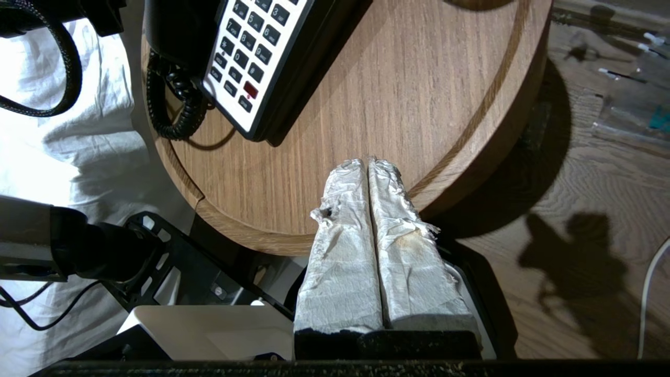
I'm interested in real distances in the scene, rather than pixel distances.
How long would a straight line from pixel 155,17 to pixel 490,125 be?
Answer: Around 25.9 cm.
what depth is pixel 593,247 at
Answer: Roughly 67.4 cm from the viewpoint.
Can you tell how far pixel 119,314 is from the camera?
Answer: Depth: 74.3 cm.
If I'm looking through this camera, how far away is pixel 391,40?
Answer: About 24.4 cm from the camera.
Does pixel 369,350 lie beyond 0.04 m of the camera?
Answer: Yep
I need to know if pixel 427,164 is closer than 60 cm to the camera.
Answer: Yep
